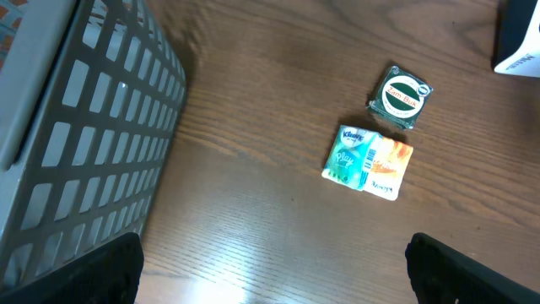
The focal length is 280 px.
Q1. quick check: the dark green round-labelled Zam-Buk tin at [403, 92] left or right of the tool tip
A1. right

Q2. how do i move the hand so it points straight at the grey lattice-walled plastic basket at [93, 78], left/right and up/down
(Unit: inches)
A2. 4.4 left and 1.5 up

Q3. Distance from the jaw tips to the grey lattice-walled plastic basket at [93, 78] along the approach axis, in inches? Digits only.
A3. 4.0

